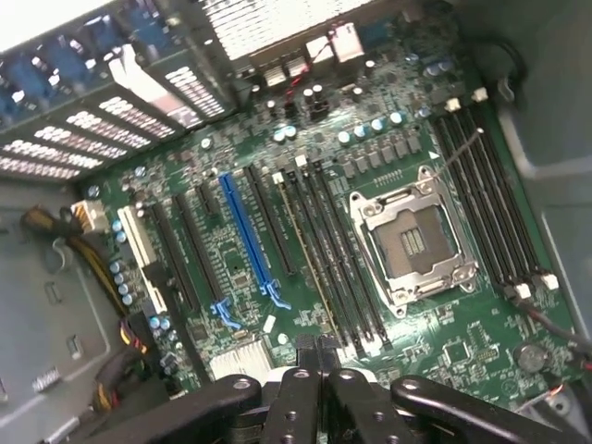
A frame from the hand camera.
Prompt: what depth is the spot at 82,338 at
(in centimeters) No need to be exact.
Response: about 25 cm

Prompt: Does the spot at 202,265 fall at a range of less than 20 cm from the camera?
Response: no

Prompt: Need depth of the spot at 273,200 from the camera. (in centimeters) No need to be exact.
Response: about 29 cm

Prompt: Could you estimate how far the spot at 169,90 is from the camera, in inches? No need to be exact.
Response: about 8 in

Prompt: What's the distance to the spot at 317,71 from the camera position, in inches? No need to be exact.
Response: about 11 in

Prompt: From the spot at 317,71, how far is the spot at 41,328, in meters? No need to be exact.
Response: about 0.25 m

